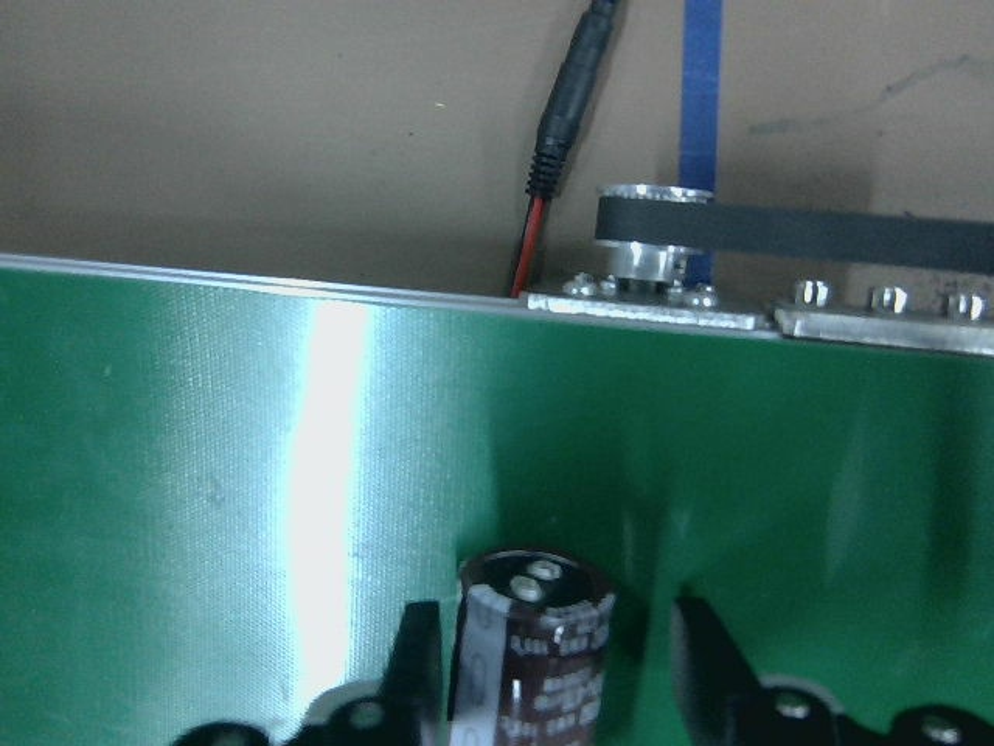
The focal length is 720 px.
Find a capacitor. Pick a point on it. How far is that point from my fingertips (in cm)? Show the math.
Where the fingertips would meet: at (555, 638), depth: about 16.0 cm
Capacitor: at (536, 606), depth: about 13.1 cm
Forward = object depth - fingertip depth = 13.1 - 16.0 = -2.9 cm
Right of the fingertips: about -0.5 cm
Down from the fingertips: about -1.6 cm
Total distance = sqrt(forward^2 + right^2 + down^2) = sqrt((-2.9)^2 + (-0.5)^2 + (-1.6)^2) = 3.3 cm
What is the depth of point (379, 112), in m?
0.22
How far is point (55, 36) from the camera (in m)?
0.23
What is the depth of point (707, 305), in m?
0.15
